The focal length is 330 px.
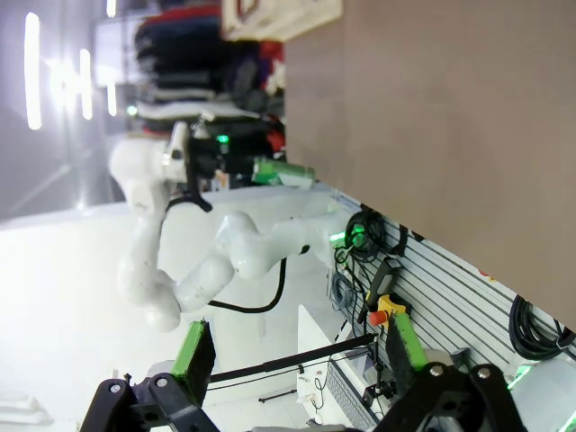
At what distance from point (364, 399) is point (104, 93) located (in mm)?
1783

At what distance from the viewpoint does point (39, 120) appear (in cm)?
136.2

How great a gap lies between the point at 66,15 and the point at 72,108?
558 millimetres

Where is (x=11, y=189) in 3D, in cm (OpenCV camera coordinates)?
(-168.9, -20.2, 144.2)

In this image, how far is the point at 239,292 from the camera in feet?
5.448

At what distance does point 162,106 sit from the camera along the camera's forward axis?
1.555 metres

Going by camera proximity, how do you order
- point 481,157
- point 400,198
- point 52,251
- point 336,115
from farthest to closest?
point 52,251, point 336,115, point 400,198, point 481,157

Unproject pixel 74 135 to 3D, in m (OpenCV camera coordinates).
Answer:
(-1.182, -0.475, 1.457)

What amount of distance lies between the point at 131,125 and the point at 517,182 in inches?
67.33

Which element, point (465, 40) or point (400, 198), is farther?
point (400, 198)

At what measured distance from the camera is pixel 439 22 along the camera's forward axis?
1.285ft

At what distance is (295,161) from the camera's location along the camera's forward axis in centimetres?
93.5

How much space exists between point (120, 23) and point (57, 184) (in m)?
0.949

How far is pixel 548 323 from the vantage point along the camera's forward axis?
39.8 centimetres

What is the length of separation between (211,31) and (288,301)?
4.913ft

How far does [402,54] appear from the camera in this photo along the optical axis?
1.586 ft

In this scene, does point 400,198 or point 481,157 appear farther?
point 400,198

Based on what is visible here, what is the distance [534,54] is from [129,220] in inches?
61.70

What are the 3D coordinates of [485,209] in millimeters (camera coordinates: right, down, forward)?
(260, -19, 390)

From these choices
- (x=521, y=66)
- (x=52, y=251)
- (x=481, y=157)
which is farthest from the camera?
(x=52, y=251)

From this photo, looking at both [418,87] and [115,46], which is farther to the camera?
[115,46]

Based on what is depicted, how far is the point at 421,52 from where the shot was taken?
442mm

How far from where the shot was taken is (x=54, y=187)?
150.3 cm
